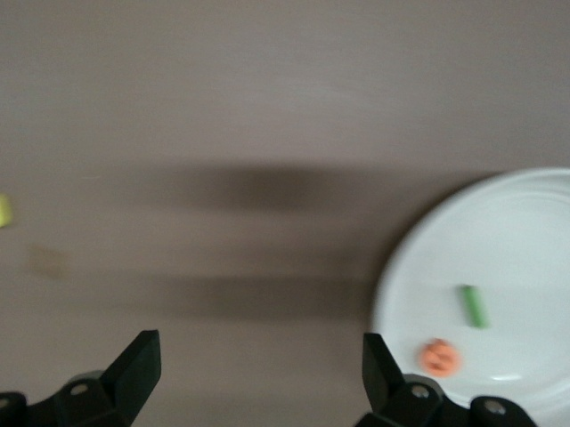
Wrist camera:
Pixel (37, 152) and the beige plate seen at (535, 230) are 33.7 cm apart.
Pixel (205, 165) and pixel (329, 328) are 14.5 cm apart.
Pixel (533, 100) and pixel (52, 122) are 30.8 cm apart.
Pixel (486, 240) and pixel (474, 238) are 0.9 cm apart.
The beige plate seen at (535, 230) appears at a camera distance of 22.6 cm.
